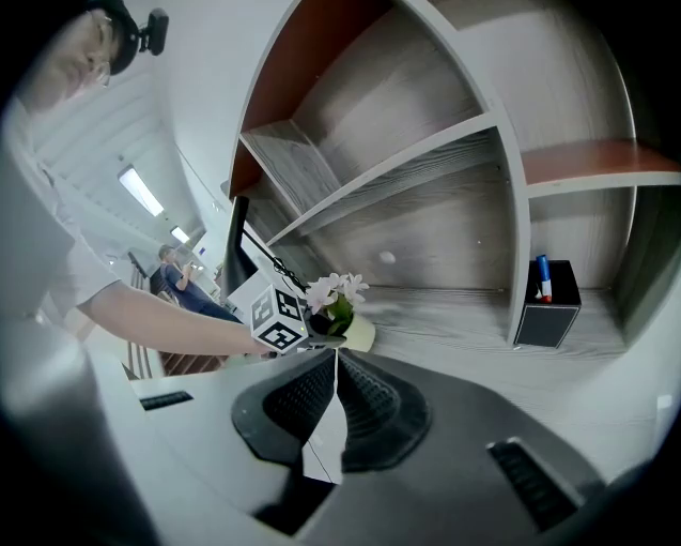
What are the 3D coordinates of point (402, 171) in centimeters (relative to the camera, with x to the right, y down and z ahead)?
(10.7, -17.4, 24.1)

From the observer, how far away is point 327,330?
35.0cm

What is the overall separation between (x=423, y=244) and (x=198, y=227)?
4858 millimetres

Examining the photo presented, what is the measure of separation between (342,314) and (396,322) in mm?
158

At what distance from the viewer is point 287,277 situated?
55.1cm

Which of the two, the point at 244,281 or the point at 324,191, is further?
the point at 244,281

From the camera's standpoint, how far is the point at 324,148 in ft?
1.002

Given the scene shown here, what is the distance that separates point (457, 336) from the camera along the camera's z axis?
0.280 metres

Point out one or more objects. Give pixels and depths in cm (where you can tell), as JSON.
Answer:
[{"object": "cream pot", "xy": [361, 334], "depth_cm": 36.0}, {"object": "black box", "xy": [548, 318]}]

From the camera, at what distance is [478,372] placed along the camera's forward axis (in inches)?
8.11

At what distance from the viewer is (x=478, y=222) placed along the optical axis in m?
0.231

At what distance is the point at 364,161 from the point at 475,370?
17.63 inches

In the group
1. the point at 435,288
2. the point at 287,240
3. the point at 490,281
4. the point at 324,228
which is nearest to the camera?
the point at 490,281

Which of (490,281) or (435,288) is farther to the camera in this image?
(435,288)

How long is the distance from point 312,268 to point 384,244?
12.73 inches

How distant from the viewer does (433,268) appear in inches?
14.58

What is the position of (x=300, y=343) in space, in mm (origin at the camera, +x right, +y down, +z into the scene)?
(-71, 126, 273)

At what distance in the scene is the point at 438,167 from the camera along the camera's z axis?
7.93 inches
